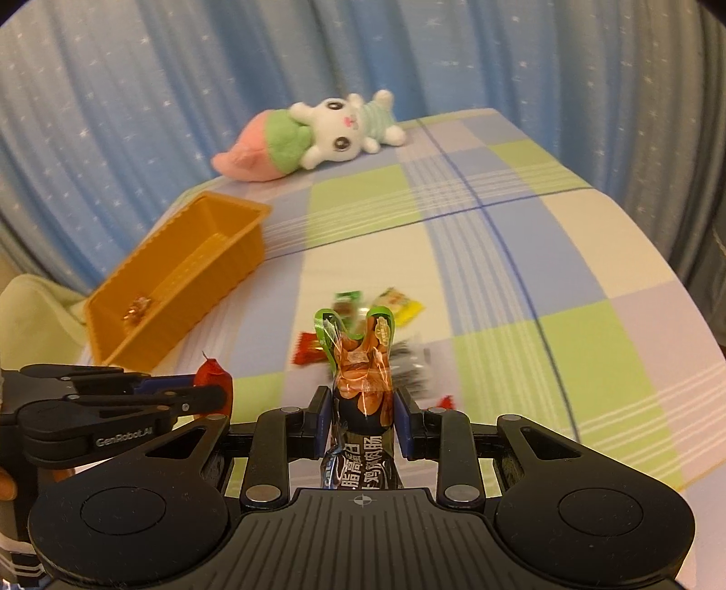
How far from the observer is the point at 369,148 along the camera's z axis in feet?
1.787

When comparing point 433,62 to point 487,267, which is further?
point 433,62

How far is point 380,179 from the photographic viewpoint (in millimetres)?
474

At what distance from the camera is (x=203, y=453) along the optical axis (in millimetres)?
68

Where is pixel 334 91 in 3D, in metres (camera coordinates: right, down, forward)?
(-0.062, -0.493, 0.634)

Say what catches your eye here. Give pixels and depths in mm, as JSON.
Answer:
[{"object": "long green sausage packet", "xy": [360, 363], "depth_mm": 146}]

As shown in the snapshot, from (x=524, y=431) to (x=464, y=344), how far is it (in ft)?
0.597

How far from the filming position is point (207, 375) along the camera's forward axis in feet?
0.719

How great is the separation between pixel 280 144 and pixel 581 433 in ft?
1.865

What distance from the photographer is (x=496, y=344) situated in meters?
0.249

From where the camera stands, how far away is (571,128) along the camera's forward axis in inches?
26.84

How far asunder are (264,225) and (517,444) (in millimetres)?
476

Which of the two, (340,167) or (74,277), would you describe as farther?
(74,277)

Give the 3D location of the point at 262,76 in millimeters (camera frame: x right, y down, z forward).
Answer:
(-251, -595, 670)

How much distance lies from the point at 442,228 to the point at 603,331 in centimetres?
20.4

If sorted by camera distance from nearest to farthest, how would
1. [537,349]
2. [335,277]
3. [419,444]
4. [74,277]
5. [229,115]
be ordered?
[419,444]
[537,349]
[335,277]
[229,115]
[74,277]

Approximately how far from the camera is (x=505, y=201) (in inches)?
14.36

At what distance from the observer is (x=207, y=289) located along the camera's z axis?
35.5 cm
